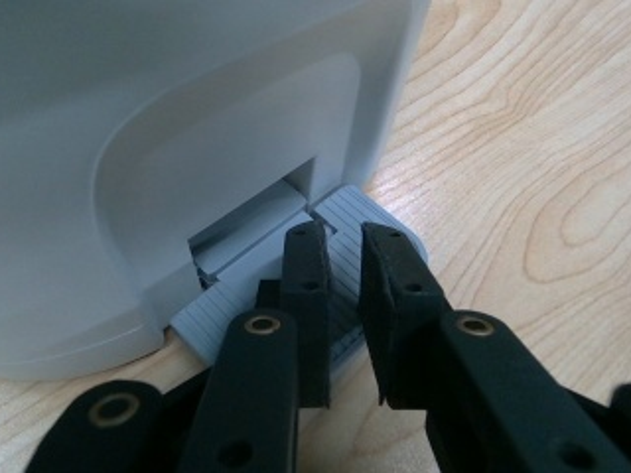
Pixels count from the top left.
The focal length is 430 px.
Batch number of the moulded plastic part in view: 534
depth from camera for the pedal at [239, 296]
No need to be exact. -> Around 4 inches.
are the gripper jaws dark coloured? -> Yes, the gripper jaws are black.
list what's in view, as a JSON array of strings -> ["pale grey plastic body", "ribbed grey pedal", "black gripper", "wood-grain surface"]
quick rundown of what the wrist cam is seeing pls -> A black two-finger gripper is positioned over a ribbed grey pedal that sticks out of a slot at the base of a pale grey plastic body. It all sits on a light surface with a wood-grain pattern.
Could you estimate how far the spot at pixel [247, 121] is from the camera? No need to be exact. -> Around 3 inches.
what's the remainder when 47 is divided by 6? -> The remainder is 5.
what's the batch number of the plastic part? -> The batch number is 534.
